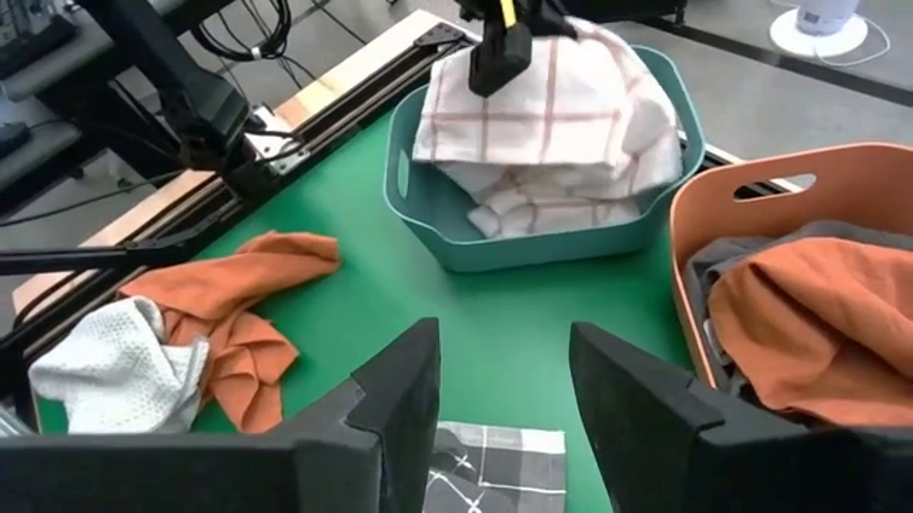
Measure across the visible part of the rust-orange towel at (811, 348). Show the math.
Real size ≈ 11.1 cm
Edge pixels: (811, 238), (811, 413)
Apparent size = 413 - 238 = 175 px
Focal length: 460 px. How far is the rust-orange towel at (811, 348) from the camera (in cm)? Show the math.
Depth = focal length · real size / apparent size = 460 · 11.1 / 175 = 29.2 cm
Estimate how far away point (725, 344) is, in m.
0.313
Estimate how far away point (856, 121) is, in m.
1.484
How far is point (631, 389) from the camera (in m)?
0.074
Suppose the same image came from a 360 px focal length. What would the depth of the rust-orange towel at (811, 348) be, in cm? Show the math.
Depth = focal length · real size / apparent size = 360 · 11.1 / 175 = 22.8 cm
